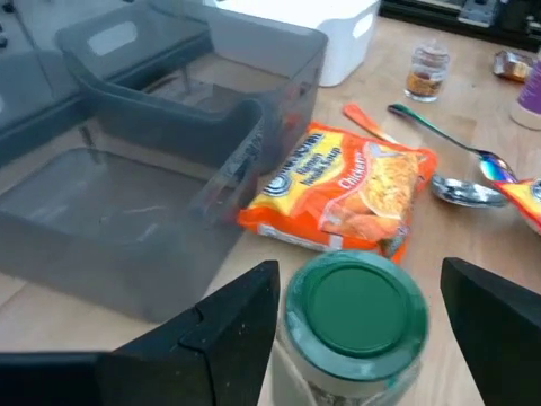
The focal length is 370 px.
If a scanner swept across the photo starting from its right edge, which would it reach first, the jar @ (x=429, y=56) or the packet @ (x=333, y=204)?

the jar

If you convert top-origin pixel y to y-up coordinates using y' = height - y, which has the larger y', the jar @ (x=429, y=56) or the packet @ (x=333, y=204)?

the jar

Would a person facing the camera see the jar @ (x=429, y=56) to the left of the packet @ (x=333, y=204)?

yes

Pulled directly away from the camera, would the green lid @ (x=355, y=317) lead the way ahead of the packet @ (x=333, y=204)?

no

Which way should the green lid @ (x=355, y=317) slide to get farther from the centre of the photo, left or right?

right

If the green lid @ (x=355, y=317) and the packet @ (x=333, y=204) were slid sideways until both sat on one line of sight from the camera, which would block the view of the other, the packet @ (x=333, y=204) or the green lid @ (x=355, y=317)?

the green lid

